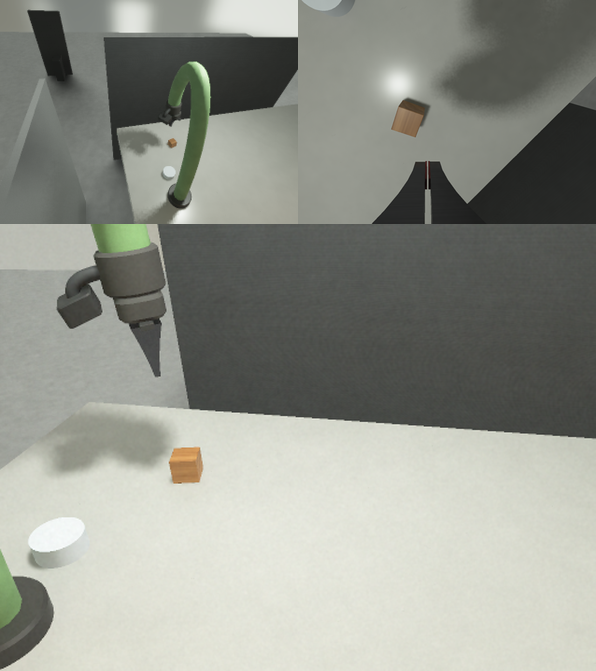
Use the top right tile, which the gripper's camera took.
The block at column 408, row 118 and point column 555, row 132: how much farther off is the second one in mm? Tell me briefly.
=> 439 mm farther.
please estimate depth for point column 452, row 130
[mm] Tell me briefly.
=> Roughly 218 mm from the viewpoint.
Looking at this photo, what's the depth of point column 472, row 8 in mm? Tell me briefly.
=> I'd estimate 173 mm.
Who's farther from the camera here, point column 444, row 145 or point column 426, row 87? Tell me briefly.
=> I think point column 444, row 145.
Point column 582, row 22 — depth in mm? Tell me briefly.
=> The depth is 193 mm.
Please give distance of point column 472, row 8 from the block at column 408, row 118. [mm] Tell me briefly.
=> I'd say 144 mm.
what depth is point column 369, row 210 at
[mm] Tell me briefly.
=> The camera is 248 mm from point column 369, row 210.
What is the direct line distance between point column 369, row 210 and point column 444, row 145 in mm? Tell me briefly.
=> Roughly 180 mm.
